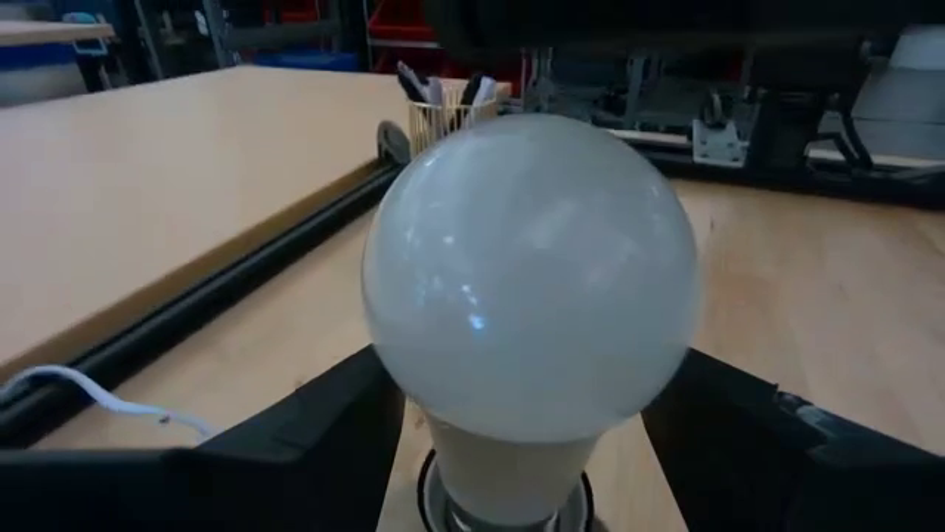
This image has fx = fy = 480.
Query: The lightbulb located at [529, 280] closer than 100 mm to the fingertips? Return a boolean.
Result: True
